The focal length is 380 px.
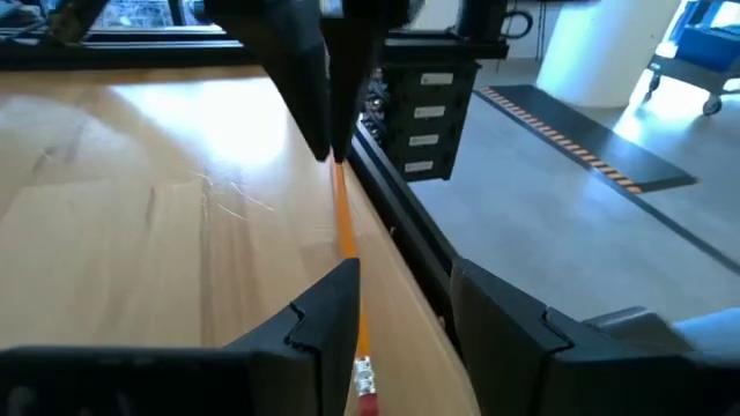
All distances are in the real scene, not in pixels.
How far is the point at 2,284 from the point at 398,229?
7.45 inches

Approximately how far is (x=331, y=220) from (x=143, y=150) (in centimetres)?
15.9

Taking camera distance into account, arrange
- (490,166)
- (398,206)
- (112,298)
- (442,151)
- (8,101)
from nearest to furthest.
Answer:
(112,298), (398,206), (8,101), (442,151), (490,166)

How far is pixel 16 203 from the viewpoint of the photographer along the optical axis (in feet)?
0.697

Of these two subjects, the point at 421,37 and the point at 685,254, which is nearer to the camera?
the point at 421,37

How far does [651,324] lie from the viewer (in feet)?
0.319

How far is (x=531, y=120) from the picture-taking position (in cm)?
233.6

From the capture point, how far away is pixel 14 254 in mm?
182

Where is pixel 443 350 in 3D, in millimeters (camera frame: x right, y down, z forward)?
(29, 58, 157)

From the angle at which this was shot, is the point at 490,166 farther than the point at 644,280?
Yes

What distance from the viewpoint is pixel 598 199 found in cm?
164.1

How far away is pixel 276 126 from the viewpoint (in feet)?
1.030

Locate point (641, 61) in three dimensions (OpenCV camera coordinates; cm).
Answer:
(176.6, -98.9, 244.0)

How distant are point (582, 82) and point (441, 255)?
2883 mm

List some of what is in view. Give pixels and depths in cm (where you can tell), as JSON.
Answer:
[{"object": "orange pencil", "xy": [345, 231], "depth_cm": 20.9}, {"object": "eraser", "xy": [368, 405]}]

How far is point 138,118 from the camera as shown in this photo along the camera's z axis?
313 mm

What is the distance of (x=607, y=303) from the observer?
114.1 cm

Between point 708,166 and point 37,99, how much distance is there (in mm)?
2644
